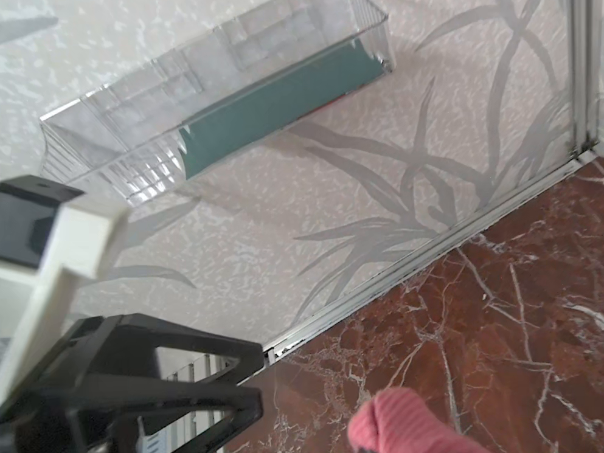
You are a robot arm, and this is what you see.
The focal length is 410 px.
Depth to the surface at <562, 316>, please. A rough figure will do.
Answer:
roughly 47 centimetres
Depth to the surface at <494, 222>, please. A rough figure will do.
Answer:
roughly 62 centimetres
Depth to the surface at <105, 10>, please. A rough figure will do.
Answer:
roughly 44 centimetres
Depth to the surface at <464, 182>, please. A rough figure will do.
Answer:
roughly 66 centimetres
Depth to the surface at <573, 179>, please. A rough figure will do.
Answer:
roughly 58 centimetres
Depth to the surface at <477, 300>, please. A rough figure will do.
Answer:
roughly 55 centimetres
